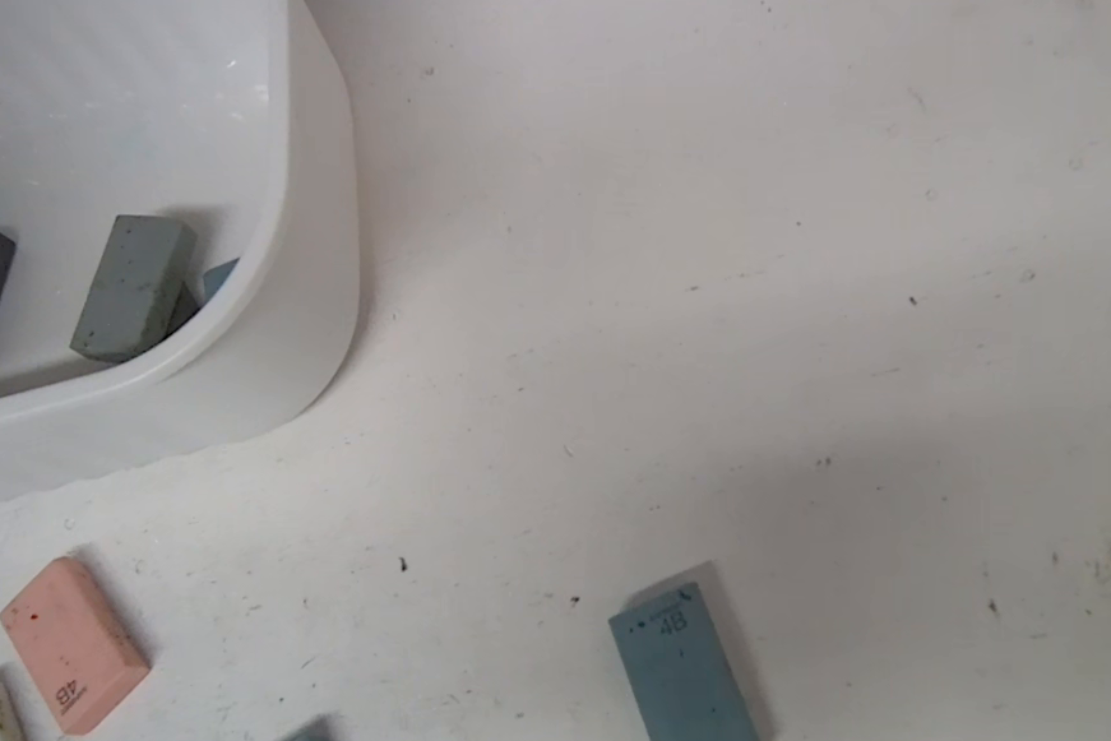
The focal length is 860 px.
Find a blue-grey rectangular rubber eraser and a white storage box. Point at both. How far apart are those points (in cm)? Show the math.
Blue-grey rectangular rubber eraser: pixel (688, 699), depth ≈ 21.3 cm
White storage box: pixel (59, 66), depth ≈ 30.1 cm
Offset across the image ≈ 28.4 cm
Depth offset = 30.1 − 21.3 = 8.8 cm
Total distance = √(offset across the image² + depth offset²) = √(28.4² + 8.8²) = 29.7 cm
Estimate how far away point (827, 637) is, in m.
0.22
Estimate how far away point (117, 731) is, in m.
0.25
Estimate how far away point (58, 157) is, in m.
0.32
